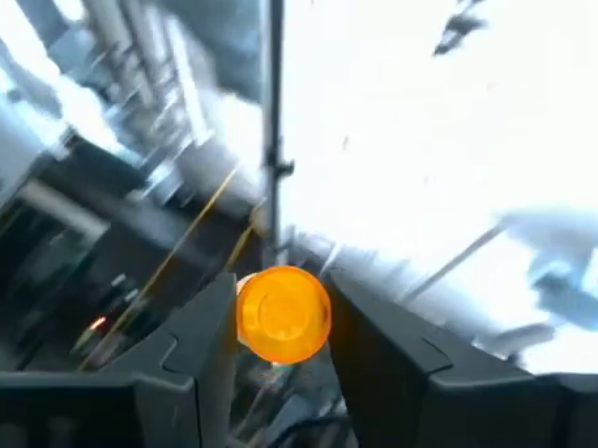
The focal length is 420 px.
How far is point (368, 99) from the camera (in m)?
2.177
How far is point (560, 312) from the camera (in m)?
2.630
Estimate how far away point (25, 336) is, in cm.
421.3
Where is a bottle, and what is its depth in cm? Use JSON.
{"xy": [283, 314], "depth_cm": 9.7}
